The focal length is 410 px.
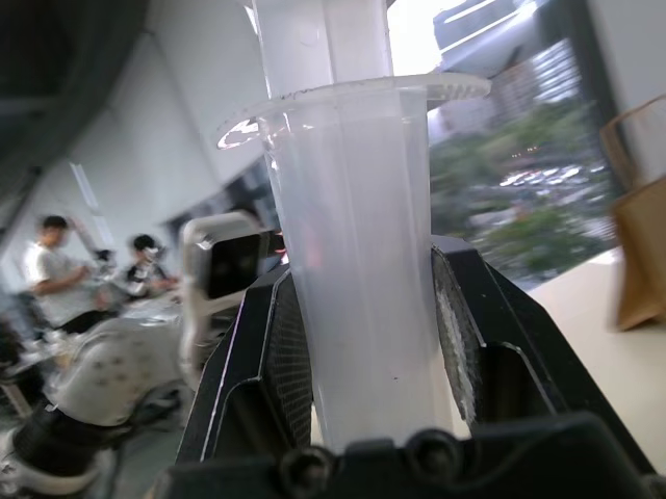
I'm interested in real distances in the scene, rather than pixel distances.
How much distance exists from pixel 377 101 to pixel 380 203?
1.9 centimetres

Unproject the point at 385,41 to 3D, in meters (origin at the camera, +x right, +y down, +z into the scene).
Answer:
(0.011, -0.041, 0.080)

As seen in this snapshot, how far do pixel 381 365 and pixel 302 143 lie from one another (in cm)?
5.1

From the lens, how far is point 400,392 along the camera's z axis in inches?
3.68

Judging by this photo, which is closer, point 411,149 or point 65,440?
point 411,149

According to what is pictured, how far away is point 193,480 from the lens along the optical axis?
0.056m

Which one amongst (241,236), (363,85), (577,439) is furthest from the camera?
(241,236)

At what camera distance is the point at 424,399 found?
95 mm

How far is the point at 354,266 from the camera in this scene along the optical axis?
0.084 m

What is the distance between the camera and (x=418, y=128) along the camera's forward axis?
0.080m

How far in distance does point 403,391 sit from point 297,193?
5.1 centimetres

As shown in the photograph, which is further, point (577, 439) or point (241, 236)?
point (241, 236)

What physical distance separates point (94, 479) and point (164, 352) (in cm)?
11.1

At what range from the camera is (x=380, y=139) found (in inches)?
3.09

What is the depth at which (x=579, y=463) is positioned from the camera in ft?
0.165

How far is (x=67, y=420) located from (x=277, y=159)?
29.0 cm

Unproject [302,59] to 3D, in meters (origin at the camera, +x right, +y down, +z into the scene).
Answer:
(-0.005, -0.037, 0.080)

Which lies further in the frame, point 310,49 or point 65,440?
point 65,440

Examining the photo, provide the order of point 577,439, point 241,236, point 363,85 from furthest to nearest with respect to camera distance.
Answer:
point 241,236 > point 363,85 > point 577,439

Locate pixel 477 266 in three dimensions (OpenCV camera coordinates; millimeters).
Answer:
(28, 3, 76)

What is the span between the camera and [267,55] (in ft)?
0.273

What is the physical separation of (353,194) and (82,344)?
289 mm

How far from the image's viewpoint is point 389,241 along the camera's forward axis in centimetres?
8.3
